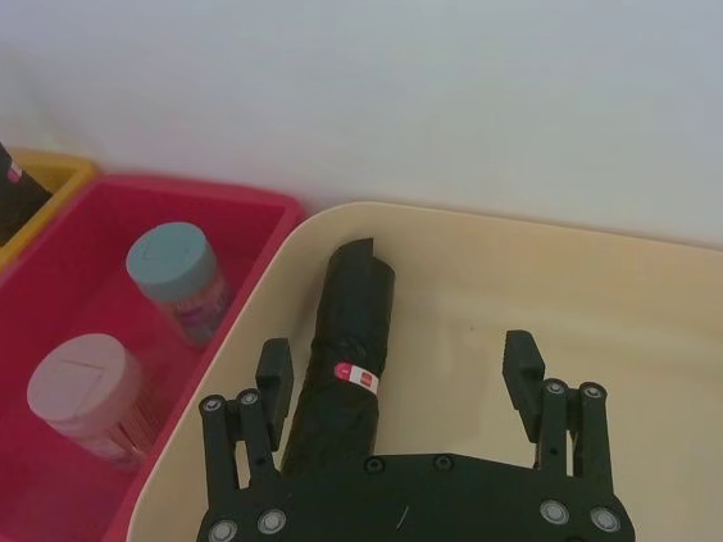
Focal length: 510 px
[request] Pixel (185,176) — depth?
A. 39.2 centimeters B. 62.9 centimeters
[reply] A. 39.2 centimeters
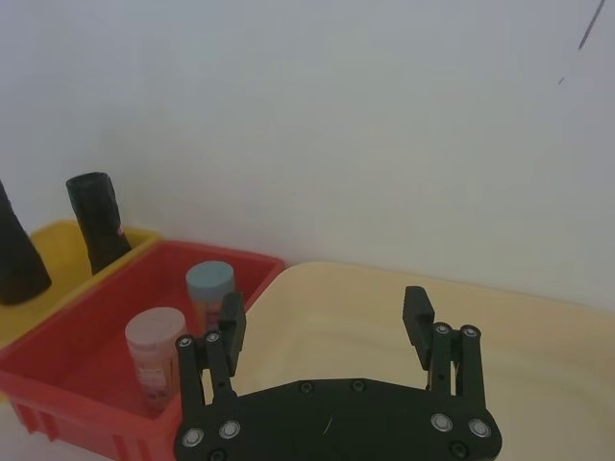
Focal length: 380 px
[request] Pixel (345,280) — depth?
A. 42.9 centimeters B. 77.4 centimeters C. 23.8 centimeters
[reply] A. 42.9 centimeters
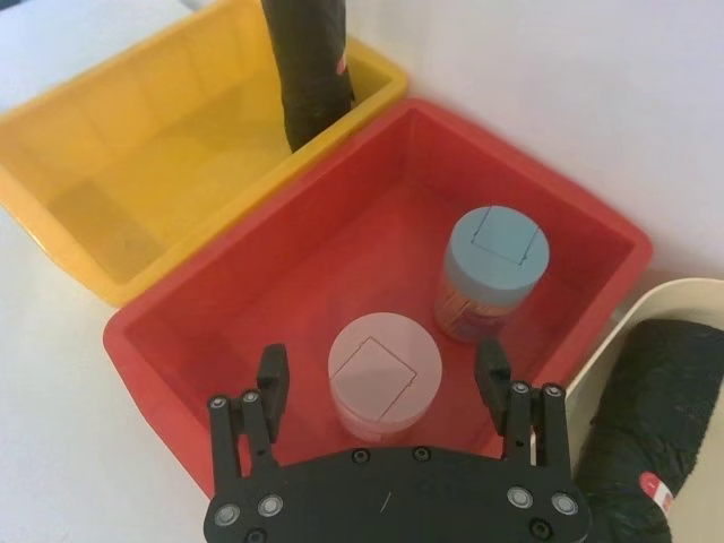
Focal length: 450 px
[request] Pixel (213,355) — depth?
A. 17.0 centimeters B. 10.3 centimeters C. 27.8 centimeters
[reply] C. 27.8 centimeters
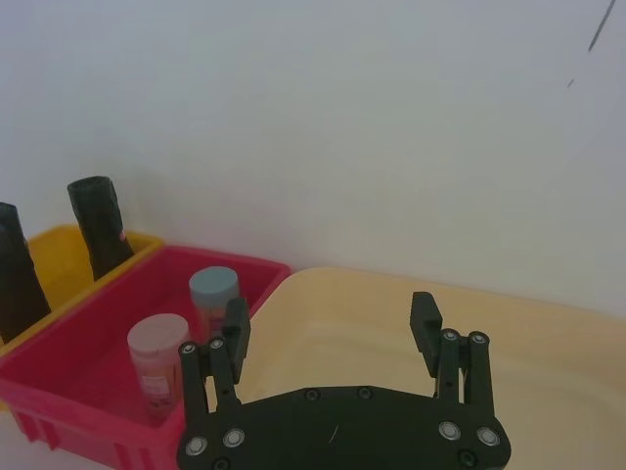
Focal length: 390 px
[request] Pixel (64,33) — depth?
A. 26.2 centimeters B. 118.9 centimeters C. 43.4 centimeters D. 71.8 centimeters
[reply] C. 43.4 centimeters
